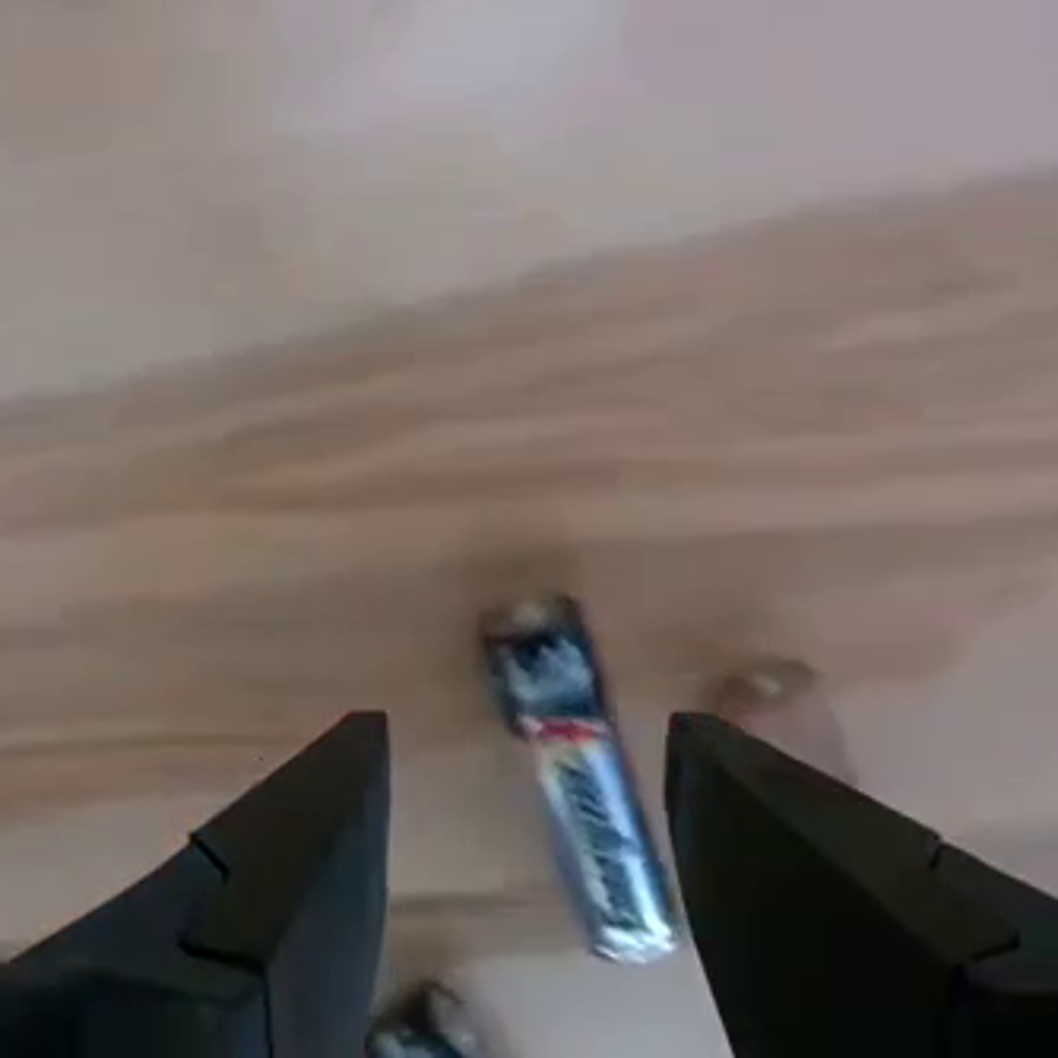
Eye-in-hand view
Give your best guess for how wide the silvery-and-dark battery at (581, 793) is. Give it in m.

0.011 meters

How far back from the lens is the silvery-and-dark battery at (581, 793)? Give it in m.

0.132 meters

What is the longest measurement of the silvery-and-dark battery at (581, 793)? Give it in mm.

52 millimeters

